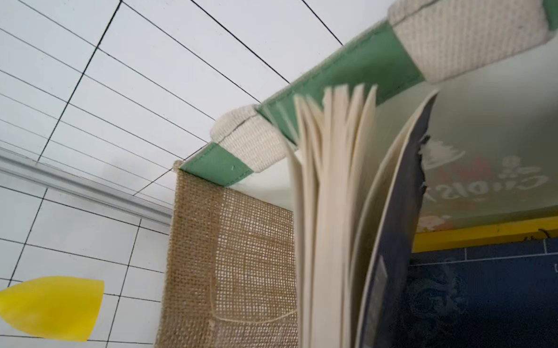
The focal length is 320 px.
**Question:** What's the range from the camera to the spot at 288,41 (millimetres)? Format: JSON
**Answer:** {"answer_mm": 330}

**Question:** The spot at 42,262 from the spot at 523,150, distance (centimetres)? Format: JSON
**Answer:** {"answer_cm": 76.5}

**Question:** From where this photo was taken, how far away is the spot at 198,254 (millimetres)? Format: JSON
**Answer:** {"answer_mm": 207}

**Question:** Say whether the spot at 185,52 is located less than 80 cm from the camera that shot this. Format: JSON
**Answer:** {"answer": true}

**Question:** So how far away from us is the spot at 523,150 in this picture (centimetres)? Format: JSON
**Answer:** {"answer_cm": 13.6}

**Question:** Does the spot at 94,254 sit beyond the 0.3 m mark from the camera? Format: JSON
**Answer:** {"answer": true}

